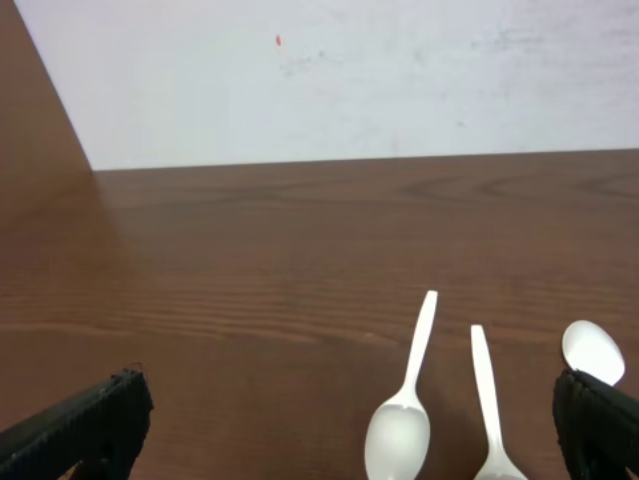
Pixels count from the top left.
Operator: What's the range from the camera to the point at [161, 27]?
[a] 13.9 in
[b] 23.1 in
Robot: [b] 23.1 in
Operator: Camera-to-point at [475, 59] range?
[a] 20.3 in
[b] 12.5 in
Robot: [a] 20.3 in
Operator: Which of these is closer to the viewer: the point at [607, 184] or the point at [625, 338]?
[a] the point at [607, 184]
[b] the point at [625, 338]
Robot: [b] the point at [625, 338]
